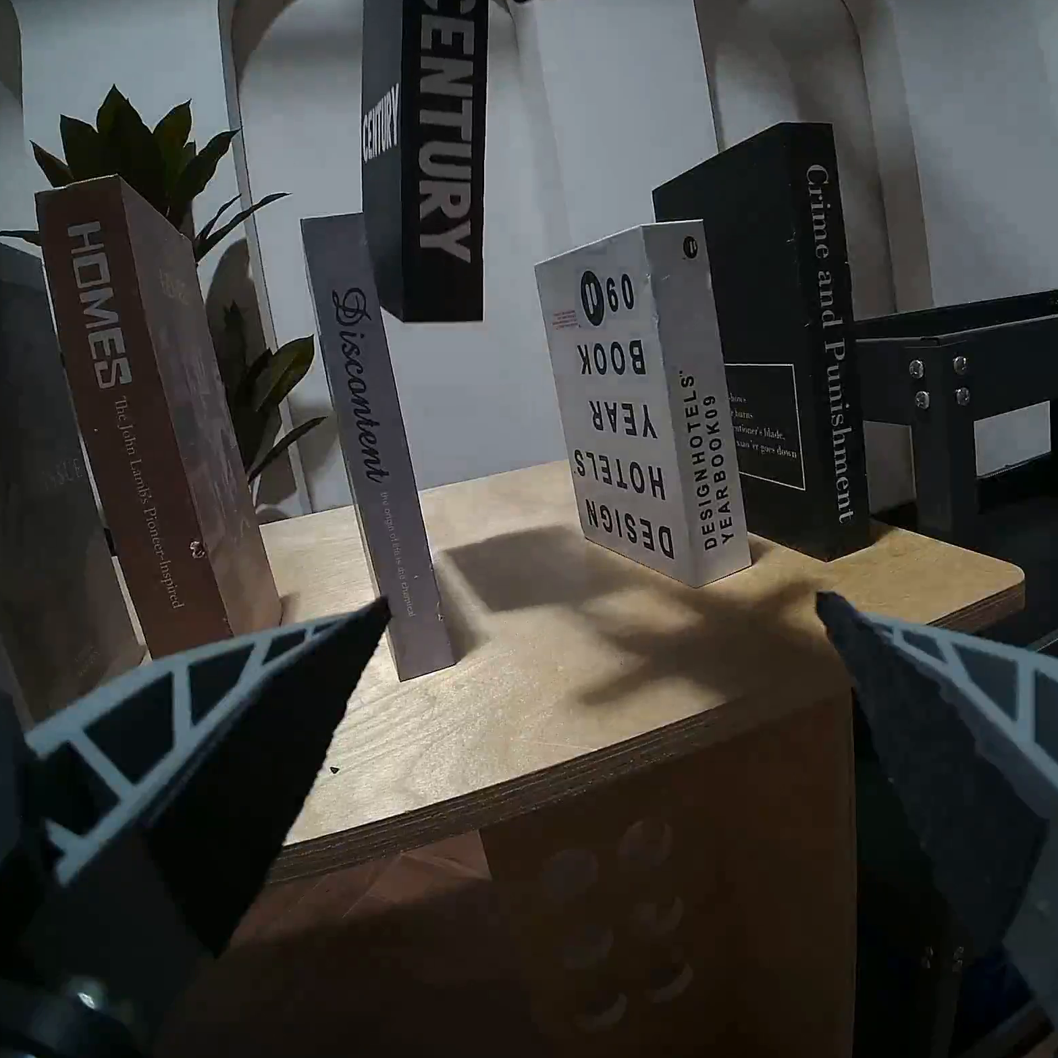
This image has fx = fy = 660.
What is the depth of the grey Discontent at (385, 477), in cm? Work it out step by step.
Physical size: about 23.9 cm
Opposite edges: (323, 217), (432, 672)
Apparent size = sqrt((432 - 323)^2 + (672 - 217)^2) = 468 px
Distance from the camera = focal length * physical size / apparent size = 660 * 23.9 / 468 = 33.7 cm
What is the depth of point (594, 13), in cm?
171.6
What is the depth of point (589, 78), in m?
1.73
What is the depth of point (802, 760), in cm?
44.6
